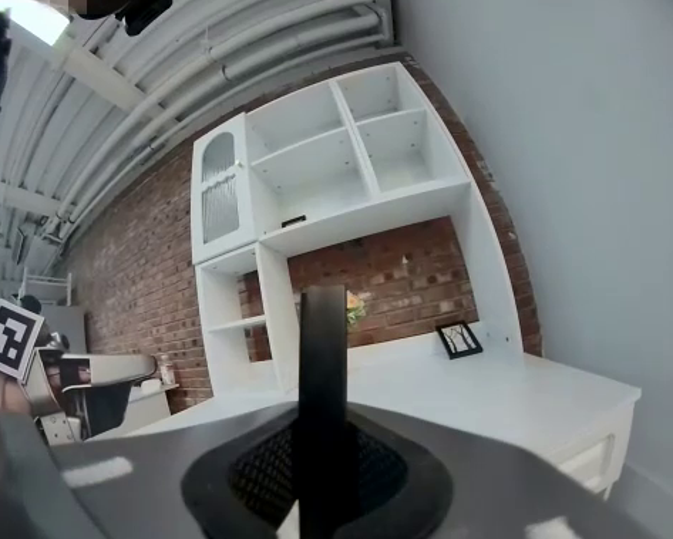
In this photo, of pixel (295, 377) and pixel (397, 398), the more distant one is pixel (295, 377).
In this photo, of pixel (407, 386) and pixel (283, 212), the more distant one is pixel (283, 212).
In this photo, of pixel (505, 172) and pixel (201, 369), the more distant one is pixel (201, 369).
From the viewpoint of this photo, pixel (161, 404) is 0.805 m away.
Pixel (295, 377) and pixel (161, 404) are 0.885 m apart.
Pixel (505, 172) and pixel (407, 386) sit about 0.940 m from each other.
